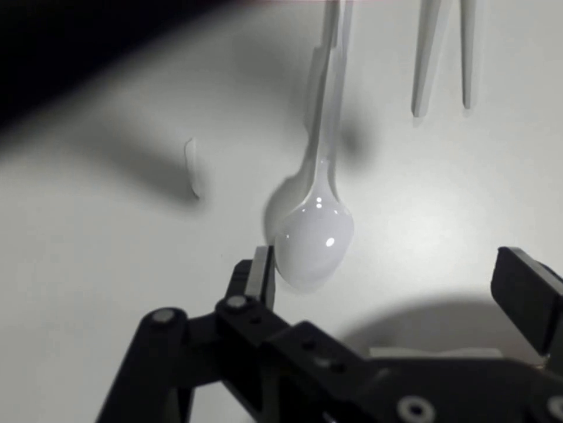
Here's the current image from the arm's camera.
How far is the spot at pixel (146, 293) from me, looking through this camera in centimetres? 19.4 cm
Need depth of the spot at pixel (9, 212) from the camera. (in centimetres) 16.8 cm
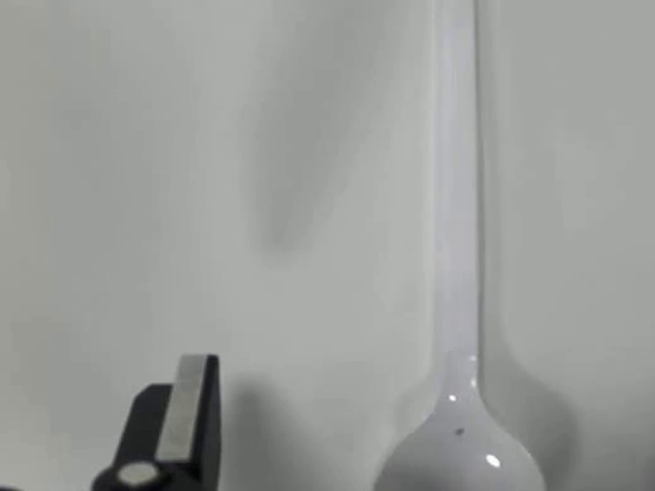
How far is the spot at pixel (17, 183) from me, looking through this camera in centimetres? 16.3 cm
Need depth of the spot at pixel (194, 186) from the camera. (in centimetres) 16.5 cm
